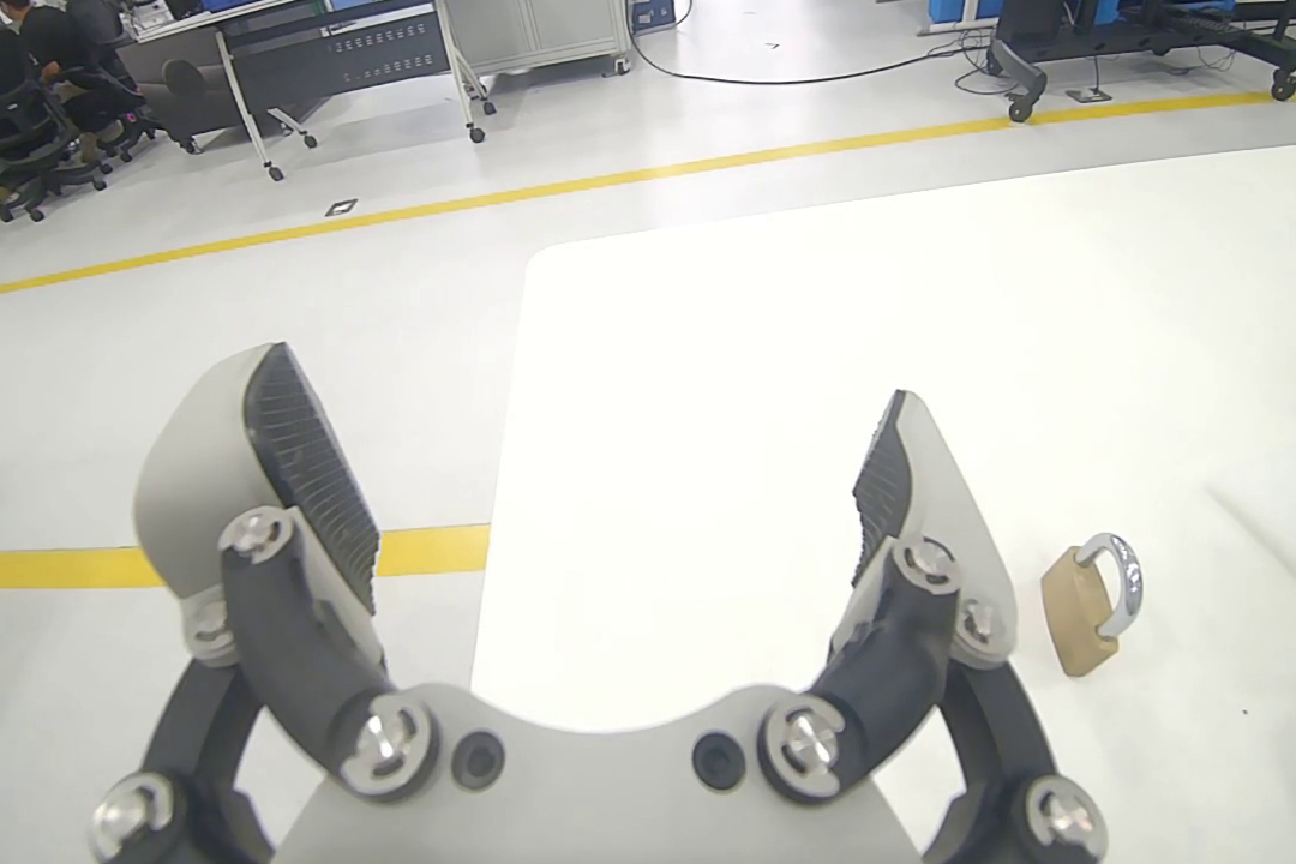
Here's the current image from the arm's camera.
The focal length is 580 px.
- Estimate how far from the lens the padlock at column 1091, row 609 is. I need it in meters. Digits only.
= 0.235
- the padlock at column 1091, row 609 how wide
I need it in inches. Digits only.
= 1.7
